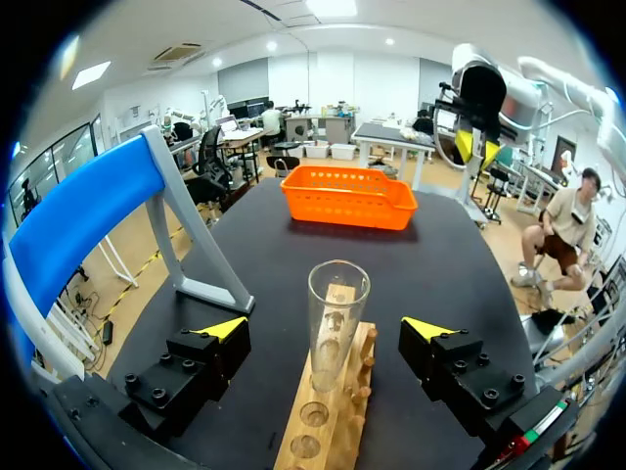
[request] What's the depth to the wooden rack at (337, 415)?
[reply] 16 centimetres
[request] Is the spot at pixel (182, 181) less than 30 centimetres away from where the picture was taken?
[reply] yep
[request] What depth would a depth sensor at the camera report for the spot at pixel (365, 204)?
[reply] 41 centimetres
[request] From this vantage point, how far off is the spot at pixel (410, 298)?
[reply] 30 centimetres
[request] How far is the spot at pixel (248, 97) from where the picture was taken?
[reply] 440 centimetres
